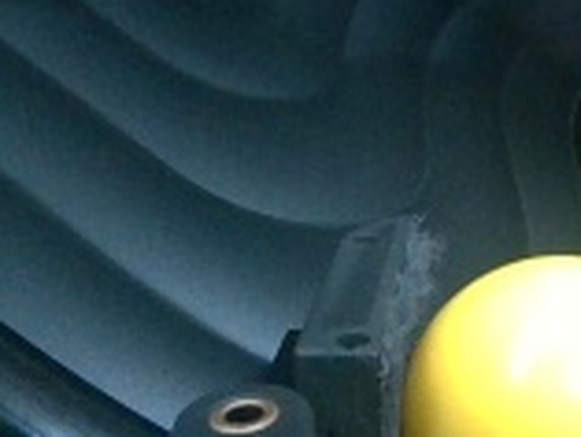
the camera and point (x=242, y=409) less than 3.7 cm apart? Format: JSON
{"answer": false}

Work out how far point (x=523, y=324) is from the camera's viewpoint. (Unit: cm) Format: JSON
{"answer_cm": 7.2}

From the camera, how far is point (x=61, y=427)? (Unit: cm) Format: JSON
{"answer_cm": 8.7}

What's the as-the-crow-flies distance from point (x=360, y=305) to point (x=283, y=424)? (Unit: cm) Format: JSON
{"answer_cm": 1.5}

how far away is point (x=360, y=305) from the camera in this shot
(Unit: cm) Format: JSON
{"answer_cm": 8.0}

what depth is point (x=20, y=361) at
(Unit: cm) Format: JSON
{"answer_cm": 9.2}

